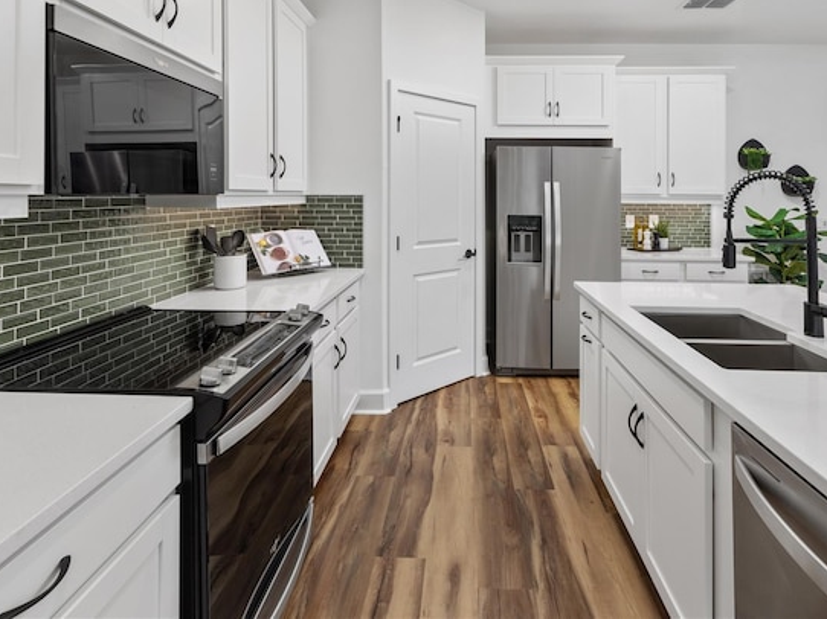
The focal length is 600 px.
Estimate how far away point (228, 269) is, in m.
2.703
